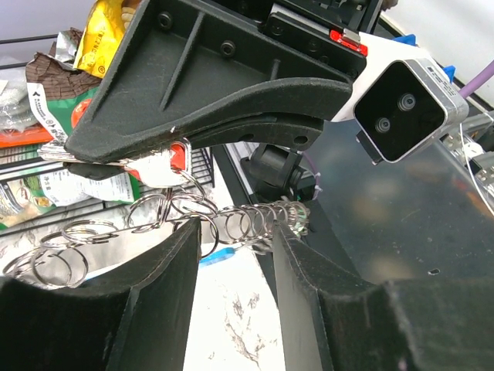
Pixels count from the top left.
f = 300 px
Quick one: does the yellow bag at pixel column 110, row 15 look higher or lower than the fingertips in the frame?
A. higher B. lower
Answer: A. higher
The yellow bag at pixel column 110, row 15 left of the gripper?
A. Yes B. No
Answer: A. Yes
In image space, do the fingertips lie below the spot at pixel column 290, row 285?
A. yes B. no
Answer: B. no
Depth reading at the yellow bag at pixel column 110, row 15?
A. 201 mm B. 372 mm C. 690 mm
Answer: B. 372 mm
